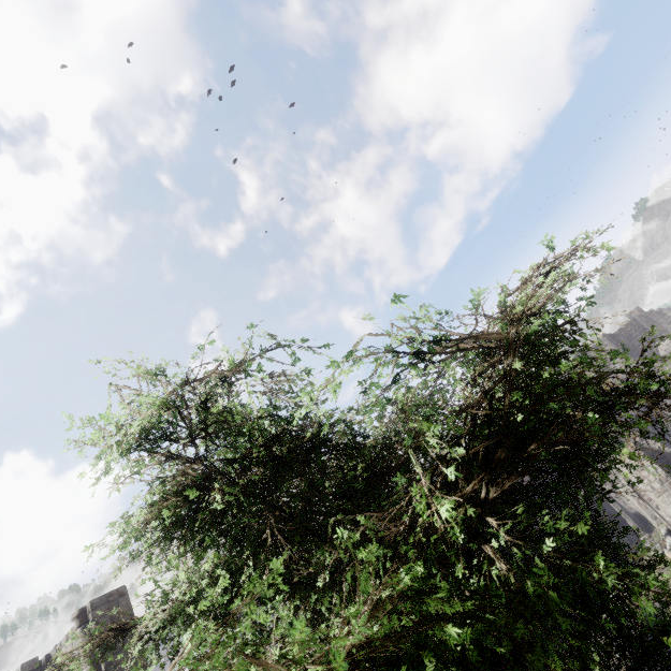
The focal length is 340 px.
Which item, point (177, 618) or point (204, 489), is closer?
point (204, 489)

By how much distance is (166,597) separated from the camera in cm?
495

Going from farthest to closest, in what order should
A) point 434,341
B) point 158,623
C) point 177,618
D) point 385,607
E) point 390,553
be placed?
point 177,618, point 158,623, point 390,553, point 434,341, point 385,607

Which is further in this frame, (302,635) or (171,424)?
(171,424)

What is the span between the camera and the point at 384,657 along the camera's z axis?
7.67 ft

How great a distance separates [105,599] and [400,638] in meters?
16.5

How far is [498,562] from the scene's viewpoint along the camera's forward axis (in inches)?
110

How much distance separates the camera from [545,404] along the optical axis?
126 inches

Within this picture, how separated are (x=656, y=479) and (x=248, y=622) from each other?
2622 centimetres

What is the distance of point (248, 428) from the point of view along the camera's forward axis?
4163mm

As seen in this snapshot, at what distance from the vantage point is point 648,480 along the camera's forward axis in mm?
19214

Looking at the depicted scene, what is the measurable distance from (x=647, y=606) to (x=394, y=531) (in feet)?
6.53

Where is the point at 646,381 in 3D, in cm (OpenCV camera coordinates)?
(255, 37, 280)

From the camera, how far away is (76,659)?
182 inches

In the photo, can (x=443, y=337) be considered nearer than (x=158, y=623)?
Yes

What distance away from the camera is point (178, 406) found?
12.2 feet

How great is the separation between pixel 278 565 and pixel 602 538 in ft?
17.3

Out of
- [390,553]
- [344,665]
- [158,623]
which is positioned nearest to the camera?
[344,665]

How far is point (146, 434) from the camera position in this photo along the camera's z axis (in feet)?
12.0

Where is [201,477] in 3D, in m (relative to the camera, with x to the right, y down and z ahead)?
(-1.53, 1.61, 3.94)

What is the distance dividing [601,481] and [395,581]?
292 centimetres

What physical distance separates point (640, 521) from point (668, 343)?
1740 centimetres

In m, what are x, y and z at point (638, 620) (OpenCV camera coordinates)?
(4.31, 4.04, 4.88)
